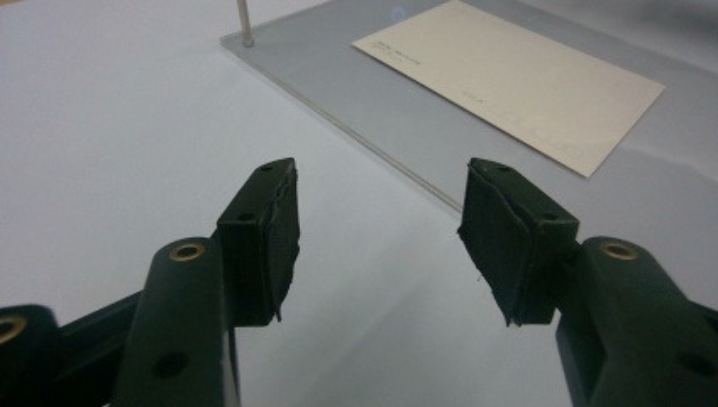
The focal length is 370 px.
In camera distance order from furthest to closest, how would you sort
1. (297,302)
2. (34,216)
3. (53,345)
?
(34,216), (297,302), (53,345)

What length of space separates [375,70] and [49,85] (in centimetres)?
20.9

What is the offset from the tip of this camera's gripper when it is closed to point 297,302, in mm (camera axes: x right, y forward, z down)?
(-29, 38, 44)

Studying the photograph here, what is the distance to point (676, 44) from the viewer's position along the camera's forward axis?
0.307 metres

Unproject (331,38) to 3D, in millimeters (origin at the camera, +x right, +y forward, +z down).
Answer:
(-22, 283, -128)

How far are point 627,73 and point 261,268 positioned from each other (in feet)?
1.025

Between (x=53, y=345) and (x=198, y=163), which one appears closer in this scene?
(x=53, y=345)

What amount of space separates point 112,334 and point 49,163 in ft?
0.566

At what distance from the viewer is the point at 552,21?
1.067ft

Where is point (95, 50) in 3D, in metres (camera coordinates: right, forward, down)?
(-0.188, 0.260, -0.110)

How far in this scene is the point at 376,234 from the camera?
0.552 feet

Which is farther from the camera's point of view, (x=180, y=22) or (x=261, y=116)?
(x=180, y=22)

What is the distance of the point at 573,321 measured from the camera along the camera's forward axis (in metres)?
0.070

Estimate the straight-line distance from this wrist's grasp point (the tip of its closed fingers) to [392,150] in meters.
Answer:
0.101

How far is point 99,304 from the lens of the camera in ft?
0.464

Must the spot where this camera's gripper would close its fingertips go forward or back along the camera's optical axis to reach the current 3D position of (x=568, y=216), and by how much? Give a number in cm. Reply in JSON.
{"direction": "back", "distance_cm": 3.2}

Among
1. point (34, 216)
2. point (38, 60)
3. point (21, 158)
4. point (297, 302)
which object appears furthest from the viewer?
point (38, 60)

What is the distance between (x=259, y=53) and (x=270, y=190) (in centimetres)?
21.1

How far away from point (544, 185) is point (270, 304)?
165 millimetres

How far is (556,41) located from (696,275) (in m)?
0.215

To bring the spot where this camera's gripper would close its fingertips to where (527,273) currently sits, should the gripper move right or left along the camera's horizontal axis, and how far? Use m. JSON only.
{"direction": "right", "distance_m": 0.031}

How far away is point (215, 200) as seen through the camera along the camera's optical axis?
6.92 inches

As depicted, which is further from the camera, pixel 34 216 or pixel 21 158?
pixel 21 158

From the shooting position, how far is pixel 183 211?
171 millimetres

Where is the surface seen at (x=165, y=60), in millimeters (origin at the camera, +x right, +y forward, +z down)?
(-136, 255, -100)

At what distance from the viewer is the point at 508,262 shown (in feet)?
0.276

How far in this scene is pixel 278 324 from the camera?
0.140 metres
